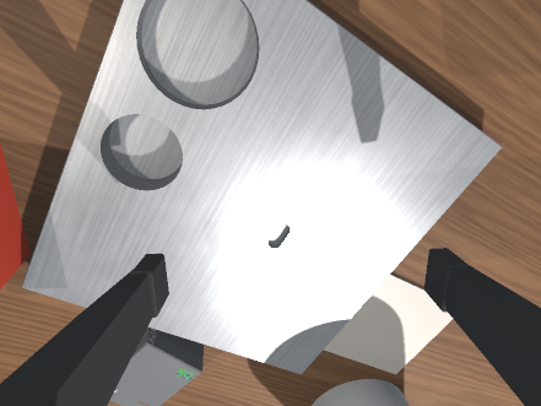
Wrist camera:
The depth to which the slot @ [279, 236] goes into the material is 0.004 m.
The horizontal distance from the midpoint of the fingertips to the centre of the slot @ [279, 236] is 0.010 m.
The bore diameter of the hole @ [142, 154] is 0.035 m.
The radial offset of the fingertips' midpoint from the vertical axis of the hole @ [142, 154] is 0.074 m.
